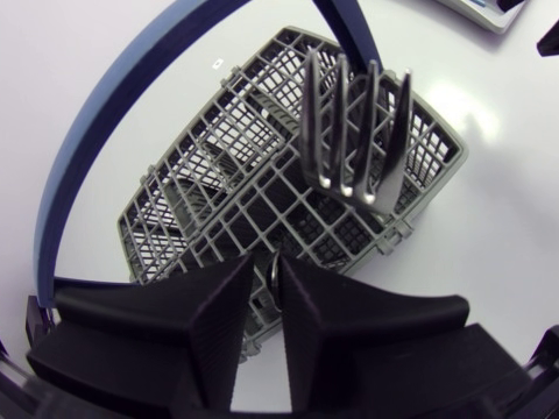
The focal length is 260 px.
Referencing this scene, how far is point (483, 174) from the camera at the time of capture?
19.0 cm

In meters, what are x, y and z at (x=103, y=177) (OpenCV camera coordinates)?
(-0.356, -0.059, 0.445)

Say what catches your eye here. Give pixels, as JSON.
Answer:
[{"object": "fork", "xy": [365, 134]}]

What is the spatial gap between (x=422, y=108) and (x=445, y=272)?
6.09 inches

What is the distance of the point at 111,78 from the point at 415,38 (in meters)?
0.313

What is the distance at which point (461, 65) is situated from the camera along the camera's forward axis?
20.4 cm

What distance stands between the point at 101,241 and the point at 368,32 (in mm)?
515

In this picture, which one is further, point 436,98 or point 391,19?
point 391,19

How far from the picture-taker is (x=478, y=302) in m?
0.177

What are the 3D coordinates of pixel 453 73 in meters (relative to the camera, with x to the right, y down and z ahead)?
(0.188, -0.139, 0.208)

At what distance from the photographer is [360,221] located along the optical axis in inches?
4.70

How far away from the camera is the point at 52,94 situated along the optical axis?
37.0 centimetres

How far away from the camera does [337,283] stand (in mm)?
69

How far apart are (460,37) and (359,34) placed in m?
0.240

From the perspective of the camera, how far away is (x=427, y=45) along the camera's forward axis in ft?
0.729

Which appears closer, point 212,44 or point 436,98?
point 436,98

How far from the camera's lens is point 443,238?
7.94 inches

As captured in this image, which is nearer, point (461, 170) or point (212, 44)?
point (461, 170)
